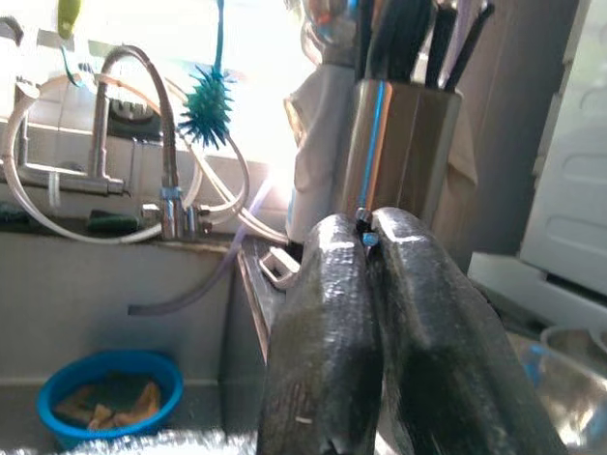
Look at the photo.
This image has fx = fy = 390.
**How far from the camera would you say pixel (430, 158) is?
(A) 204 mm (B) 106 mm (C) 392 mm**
C

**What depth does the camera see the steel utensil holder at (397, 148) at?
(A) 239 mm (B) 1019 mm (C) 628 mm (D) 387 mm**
D

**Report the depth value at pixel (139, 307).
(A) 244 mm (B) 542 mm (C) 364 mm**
B

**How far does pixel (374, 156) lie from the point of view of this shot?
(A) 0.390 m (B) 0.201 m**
A

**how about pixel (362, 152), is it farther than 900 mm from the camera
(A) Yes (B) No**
B

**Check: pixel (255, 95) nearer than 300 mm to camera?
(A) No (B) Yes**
A

